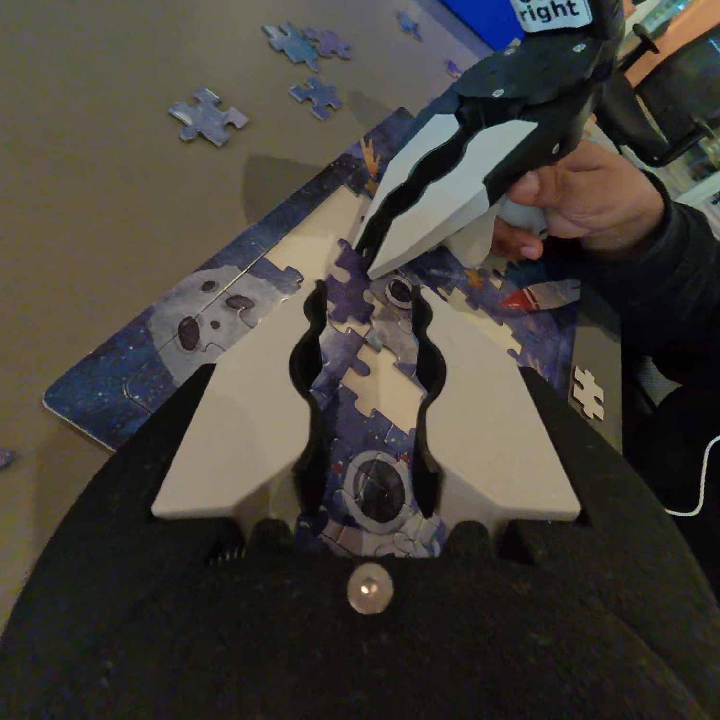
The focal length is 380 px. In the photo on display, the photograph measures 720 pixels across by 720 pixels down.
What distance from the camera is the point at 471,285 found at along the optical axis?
0.249 m

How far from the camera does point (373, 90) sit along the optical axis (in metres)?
0.277

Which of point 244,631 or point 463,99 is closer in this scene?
point 244,631

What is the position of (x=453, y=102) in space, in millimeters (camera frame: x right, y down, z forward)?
(53, -146, 202)

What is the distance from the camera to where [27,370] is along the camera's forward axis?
123mm

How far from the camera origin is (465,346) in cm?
10.0

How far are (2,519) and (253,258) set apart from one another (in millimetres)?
119

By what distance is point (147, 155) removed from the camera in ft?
0.547

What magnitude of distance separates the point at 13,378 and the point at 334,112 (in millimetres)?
228

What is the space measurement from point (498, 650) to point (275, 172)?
0.698 ft

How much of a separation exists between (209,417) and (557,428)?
72 millimetres

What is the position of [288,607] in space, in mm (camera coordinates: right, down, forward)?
(-9, 30, 52)

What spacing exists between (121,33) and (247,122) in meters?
0.068

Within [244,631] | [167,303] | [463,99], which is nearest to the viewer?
[244,631]

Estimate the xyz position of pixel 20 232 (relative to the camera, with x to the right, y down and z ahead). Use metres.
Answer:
(-0.116, -0.045, 0.134)

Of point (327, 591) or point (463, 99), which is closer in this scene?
point (327, 591)

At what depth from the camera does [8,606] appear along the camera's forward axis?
10.6cm

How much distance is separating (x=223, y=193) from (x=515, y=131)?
5.51 inches

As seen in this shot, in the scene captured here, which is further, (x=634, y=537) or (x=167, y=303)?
(x=167, y=303)

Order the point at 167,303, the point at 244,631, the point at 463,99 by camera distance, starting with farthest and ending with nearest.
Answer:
the point at 463,99
the point at 167,303
the point at 244,631

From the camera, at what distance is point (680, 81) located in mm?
1720

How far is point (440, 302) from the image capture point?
0.119m

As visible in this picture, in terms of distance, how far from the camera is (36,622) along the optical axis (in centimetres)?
5.5
